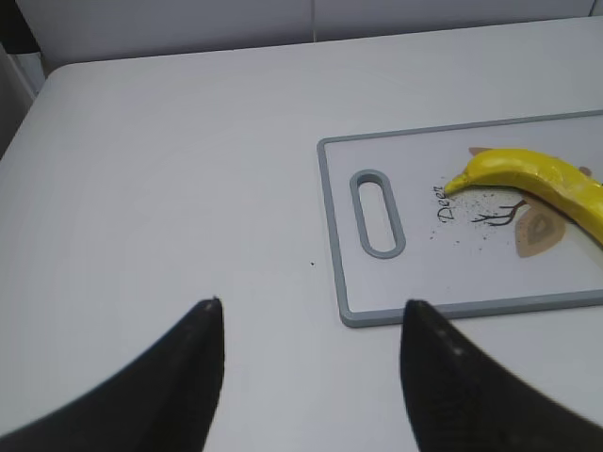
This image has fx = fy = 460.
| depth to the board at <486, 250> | 0.385 m |
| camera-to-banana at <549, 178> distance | 0.396 m |
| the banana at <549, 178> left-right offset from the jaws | right 0.206 m |
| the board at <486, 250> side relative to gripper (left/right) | right |
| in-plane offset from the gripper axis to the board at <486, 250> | right 0.149 m, down 0.096 m |
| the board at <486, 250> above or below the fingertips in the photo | above |
